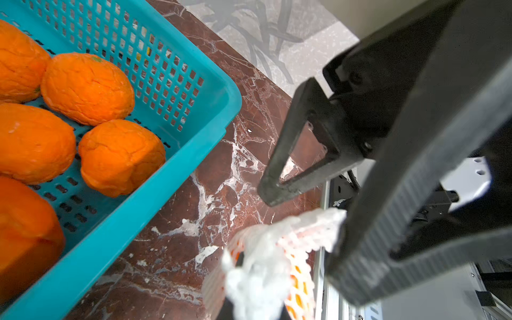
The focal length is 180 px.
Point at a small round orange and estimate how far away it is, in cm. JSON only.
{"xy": [86, 88], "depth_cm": 16.1}
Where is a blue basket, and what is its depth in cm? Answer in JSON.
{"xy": [144, 57], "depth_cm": 20.0}
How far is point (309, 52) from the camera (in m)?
0.465
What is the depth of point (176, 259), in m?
0.185
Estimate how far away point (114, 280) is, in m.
0.155
